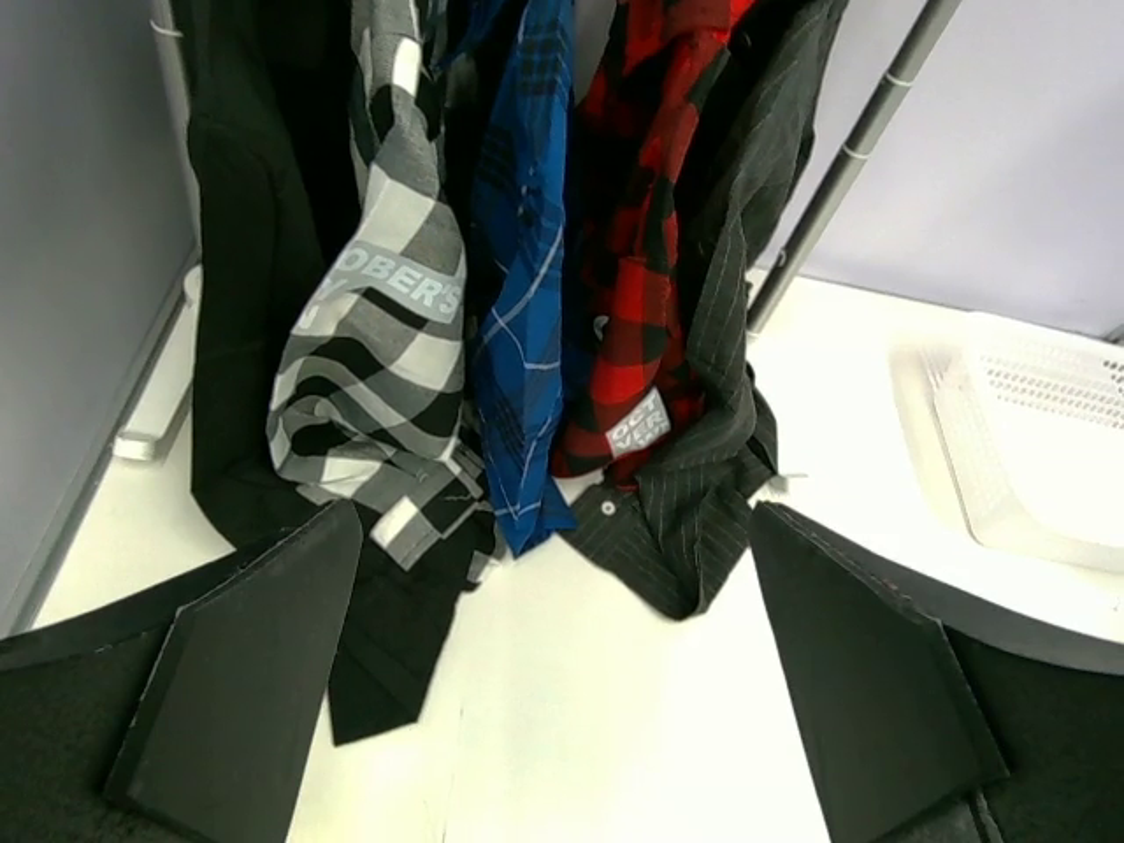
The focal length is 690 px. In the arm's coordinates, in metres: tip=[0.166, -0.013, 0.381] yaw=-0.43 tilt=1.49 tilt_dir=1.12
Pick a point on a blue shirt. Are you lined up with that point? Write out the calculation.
Blue shirt: at (517, 237)
Spot straight below the gripper: (430, 779)
Gap right in the image ≈ 0.000 m
Gap up in the image ≈ 0.220 m
Image right, in the arm's axes = (cos(yaw), sin(yaw)) = (cos(-0.43), sin(-0.43)) = (0.909, -0.417)
Image up, in the arm's axes = (-sin(yaw), cos(yaw)) = (0.417, 0.909)
Move = gap right · image right + gap up · image up = 0.000 · (0.909, -0.417) + 0.220 · (0.417, 0.909) = (0.092, 0.200) m
Goal = tip + move = (0.166, -0.013) + (0.092, 0.200) = (0.258, 0.187) m
Length of the move = √(0.092² + 0.200²) = 0.220 m
Lined up (within 0.02 m)? 0.220 ≥ 0.02, so no
